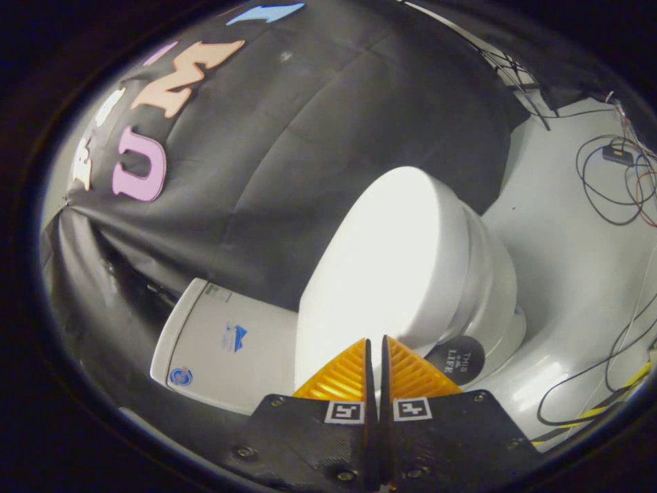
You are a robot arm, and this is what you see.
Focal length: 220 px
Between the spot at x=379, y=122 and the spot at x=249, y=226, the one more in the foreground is the spot at x=379, y=122.
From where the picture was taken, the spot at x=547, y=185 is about 39.2 cm away.
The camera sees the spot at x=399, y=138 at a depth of 50.7 cm.
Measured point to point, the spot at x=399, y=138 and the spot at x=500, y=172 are 39.6 cm apart.
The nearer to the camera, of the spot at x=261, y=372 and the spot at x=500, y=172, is the spot at x=261, y=372.
